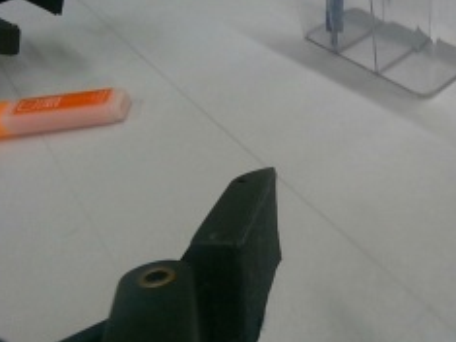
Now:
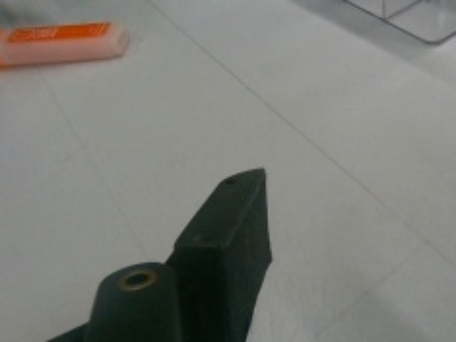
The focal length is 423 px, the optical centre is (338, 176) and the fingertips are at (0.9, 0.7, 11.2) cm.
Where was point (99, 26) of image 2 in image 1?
[101, 92]
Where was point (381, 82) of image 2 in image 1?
[376, 138]
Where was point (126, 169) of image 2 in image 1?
[131, 239]
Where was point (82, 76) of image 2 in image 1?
[85, 143]
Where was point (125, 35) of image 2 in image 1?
[126, 100]
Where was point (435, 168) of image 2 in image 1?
[432, 226]
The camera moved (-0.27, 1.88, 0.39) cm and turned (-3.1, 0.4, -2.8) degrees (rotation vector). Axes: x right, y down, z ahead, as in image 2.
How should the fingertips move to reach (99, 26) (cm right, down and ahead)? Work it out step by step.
Match in image 1: (101, 92)
Lens distortion: small
With the camera's turn undone = (101, 92) rotated by (3.1, -0.4, 2.8) degrees = (99, 56)
Disparity in y = 56 - 26 = 30 px
Pixels from centre = 56 - 176 = -120 px
Depth = (focal length × move down - pixels from centre × move ahead) / disparity = (423 × 1.88 - (-120) × 0.39) / 30 = (795.24 - (-46.8)) / 30 = 842.04 / 30 = 28.1 cm
Right of the camera ≈ -16.0 cm
Down from the camera ≈ -10.1 cm
From the fingertips = (right, down, depth) - fingertips = (-16.0, -10.1, 28.1) - (0.9, 0.7, 11.2) = (-16.9, -10.8, 16.9) cm
Would closing now pinch that exact spot? no
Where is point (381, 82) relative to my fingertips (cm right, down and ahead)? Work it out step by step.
Match in image 1: (376, 138)
Lens distortion: small
With the camera's turn undone = (376, 138) rotated by (3.1, -0.4, 2.8) degrees = (376, 117)
Disparity in y = 117 - 82 = 35 px
Pixels from centre = 117 - 176 = -59 px
Depth = (focal length × move down - pixels from centre × move ahead) / disparity = (423 × 1.88 - (-59) × 0.39) / 35 = (795.24 - (-23.01)) / 35 = 818.25 / 35 = 23.4 cm
Right of the camera = (x - centre x) × depth / focal length = (381 - 338) × 23.4 / 423 = 2.4 cm
Down from the camera = (y - centre y) × depth / focal length = (82 - 176) × 23.4 / 423 = -5.2 cm
From the fingertips = (right, down, depth) - fingertips = (2.4, -5.2, 23.4) - (0.9, 0.7, 11.2) = (1.5, -5.9, 12.2) cm
Would closing now pinch that exact spot? no
